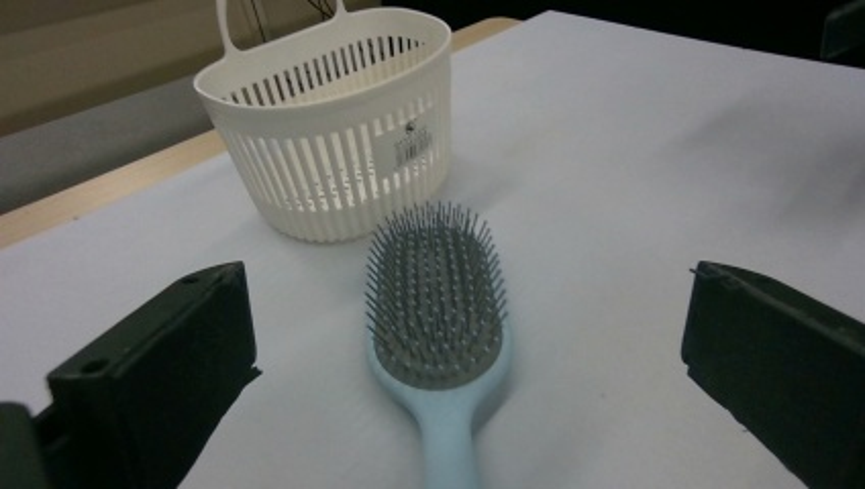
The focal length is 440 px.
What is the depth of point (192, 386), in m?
0.070
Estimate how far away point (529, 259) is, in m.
0.275
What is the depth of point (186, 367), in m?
0.068
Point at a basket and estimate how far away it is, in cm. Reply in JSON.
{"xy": [368, 153], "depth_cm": 25.0}
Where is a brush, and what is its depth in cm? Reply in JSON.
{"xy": [439, 355], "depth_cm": 20.1}
